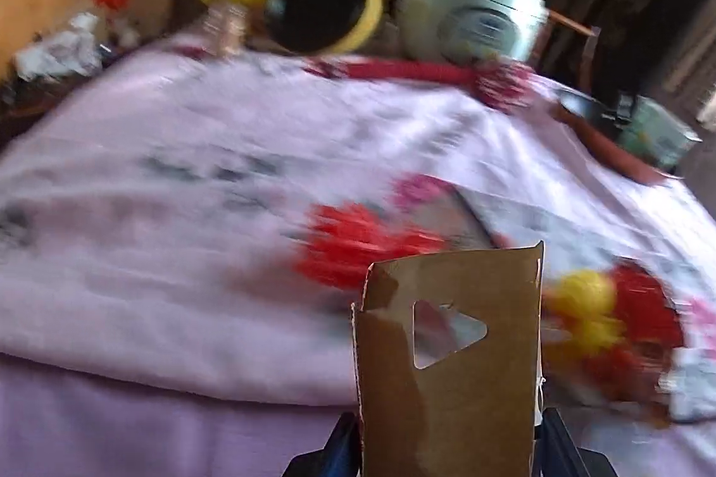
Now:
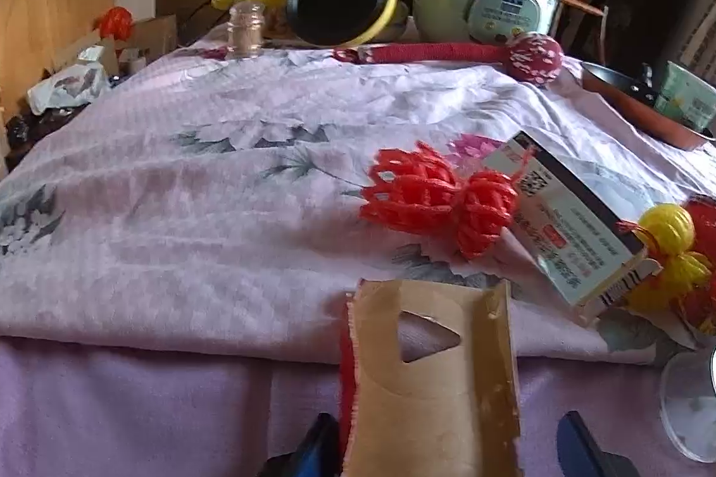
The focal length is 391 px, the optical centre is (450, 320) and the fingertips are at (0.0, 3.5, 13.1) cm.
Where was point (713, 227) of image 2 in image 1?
[634, 293]
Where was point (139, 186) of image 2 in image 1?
[103, 210]
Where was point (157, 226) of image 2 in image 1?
[117, 255]
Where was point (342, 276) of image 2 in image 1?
[275, 324]
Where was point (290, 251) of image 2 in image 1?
[233, 294]
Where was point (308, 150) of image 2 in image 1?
[257, 187]
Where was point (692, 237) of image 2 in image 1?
[611, 302]
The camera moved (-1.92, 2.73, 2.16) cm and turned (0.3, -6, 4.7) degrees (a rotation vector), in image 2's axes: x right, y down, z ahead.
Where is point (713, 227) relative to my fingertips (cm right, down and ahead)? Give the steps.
Match in image 1: (634, 293)
Lens distortion: too large to triangulate
Depth ≈ 18.1 cm
Right of the camera ≈ 14.9 cm
Down from the camera ≈ -5.3 cm
From the fingertips = (right, down, depth) − fingertips = (14.9, -5.3, 18.1) − (0.0, 3.5, 13.1) = (14.9, -8.8, 5.0) cm
Would closing now pinch that exact spot? no
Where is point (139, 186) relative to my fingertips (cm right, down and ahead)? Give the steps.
Match in image 1: (103, 210)
Lens distortion: too large to triangulate
Depth ≈ 15.8 cm
Right of the camera ≈ -17.5 cm
Down from the camera ≈ -7.6 cm
From the fingertips = (right, down, depth) − fingertips = (-17.5, -7.6, 15.8) − (0.0, 3.5, 13.1) = (-17.5, -11.1, 2.7) cm
Would closing now pinch that exact spot? no
